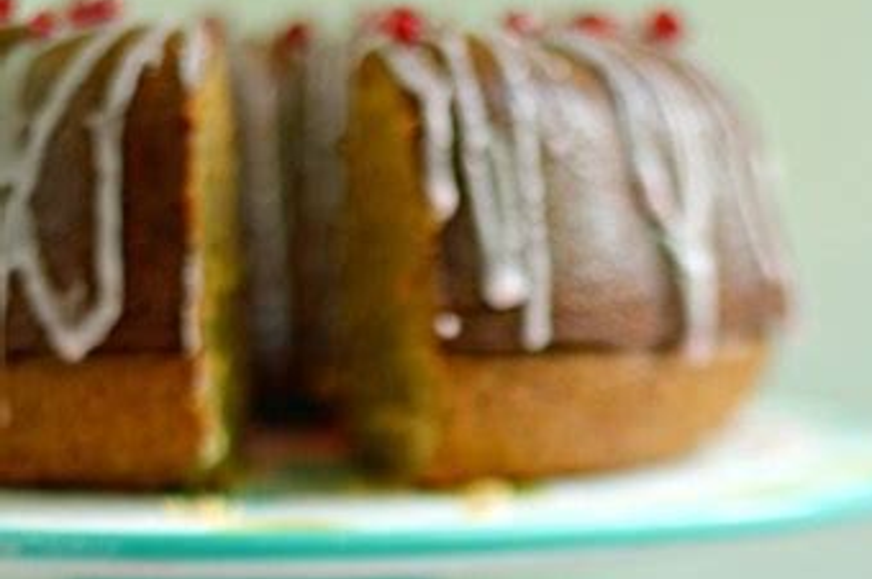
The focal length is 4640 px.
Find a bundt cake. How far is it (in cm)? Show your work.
Location: (550, 247)
Edges: (550, 26), (550, 472)
Size in the image = 472 - 26 = 446 px
Actual size: about 9.6 cm
Distance from the camera = focal length * actual size / size in the image = 4640 * 9.6 / 446 = 99.9 cm
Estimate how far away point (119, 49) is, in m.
0.985
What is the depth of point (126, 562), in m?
0.936
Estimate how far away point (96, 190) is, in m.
0.973
